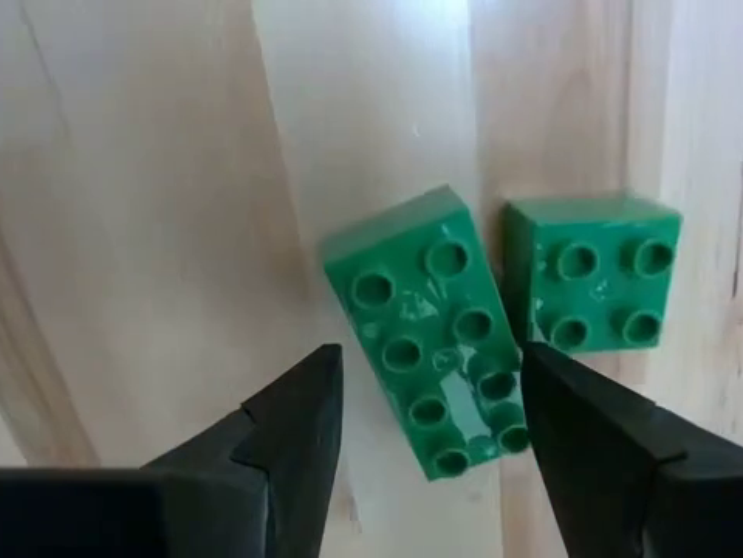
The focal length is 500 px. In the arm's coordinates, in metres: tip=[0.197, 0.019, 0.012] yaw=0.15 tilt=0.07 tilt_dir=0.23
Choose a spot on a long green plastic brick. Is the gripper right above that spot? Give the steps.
Long green plastic brick: at (431, 372)
Spot straight below the gripper: (431, 362)
Offset right in the image ~ 0.001 m
Offset up in the image ~ -0.002 m
Image right, in the arm's axes = (cos(yaw), sin(yaw)) = (cos(0.15), sin(0.15)) = (0.989, 0.149)
Image up, in the arm's axes = (-sin(yaw), cos(yaw)) = (-0.149, 0.989)
Move = offset right * image right + offset up * image up = 0.001 * (0.989, 0.149) + (-0.002) * (-0.149, 0.989) = (0.001, -0.002) m
New position = tip + move = (0.197, 0.019) + (0.001, -0.002) = (0.198, 0.017) m
Distance to move = sqrt(0.001**2 + (-0.002)**2) = 0.002 m
Lined up (within 0.02 m)? 0.002 < 0.02, so yes
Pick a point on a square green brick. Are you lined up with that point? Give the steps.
Square green brick: at (595, 290)
Spot straight below the gripper: (431, 362)
Offset right in the image ~ 0.037 m
Offset up in the image ~ 0.016 m
Image right, in the arm's axes = (cos(yaw), sin(yaw)) = (cos(0.15), sin(0.15)) = (0.989, 0.149)
Image up, in the arm's axes = (-sin(yaw), cos(yaw)) = (-0.149, 0.989)
Move = offset right * image right + offset up * image up = 0.037 * (0.989, 0.149) + 0.016 * (-0.149, 0.989) = (0.034, 0.021) m
New position = tip + move = (0.197, 0.019) + (0.034, 0.021) = (0.231, 0.040) m
Distance to move = sqrt(0.034**2 + 0.021**2) = 0.040 m
Lined up (within 0.02 m)? 0.040 >= 0.02, so no
